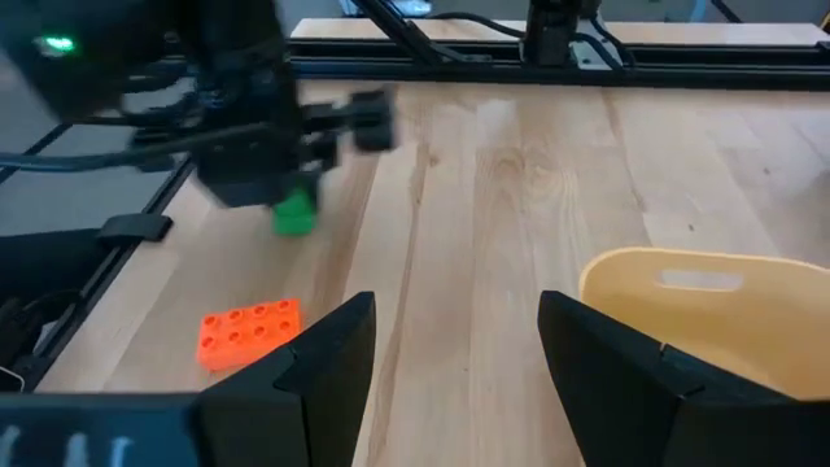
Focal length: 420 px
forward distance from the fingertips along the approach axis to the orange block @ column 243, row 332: 12.7 cm
